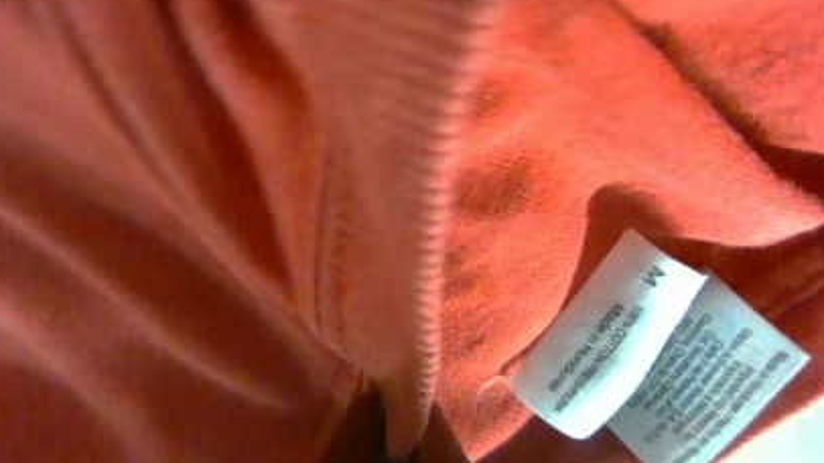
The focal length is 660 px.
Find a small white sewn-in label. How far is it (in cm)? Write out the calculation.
Position in the image: (591, 358)
Opposite edges: (544, 420), (669, 257)
Span in pixels = √((669 - 544)² + (420 - 257)²) = 205 px
Real span ≈ 3.3 cm
Depth = focal length · real span / span in pixels = 660 · 3.3 / 205 = 10.6 cm
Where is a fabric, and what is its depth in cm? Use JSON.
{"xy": [258, 104], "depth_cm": 8.2}
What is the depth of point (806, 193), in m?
0.10
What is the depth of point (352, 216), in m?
0.09
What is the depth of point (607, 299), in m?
0.10
